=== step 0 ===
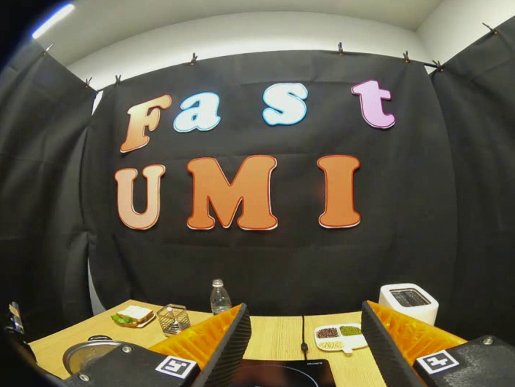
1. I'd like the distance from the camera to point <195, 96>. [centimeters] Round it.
96
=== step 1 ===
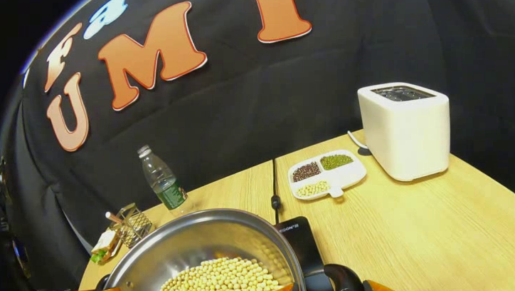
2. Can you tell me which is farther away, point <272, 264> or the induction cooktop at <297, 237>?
induction cooktop at <297, 237>
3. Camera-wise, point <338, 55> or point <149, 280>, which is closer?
point <149, 280>
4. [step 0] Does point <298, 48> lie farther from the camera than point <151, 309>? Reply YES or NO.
YES.
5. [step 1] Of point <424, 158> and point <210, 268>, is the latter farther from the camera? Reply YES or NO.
NO.
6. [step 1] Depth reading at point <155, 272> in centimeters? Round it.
25
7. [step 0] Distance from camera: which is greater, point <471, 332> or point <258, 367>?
point <471, 332>
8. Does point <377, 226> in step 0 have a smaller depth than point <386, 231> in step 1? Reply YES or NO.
NO.
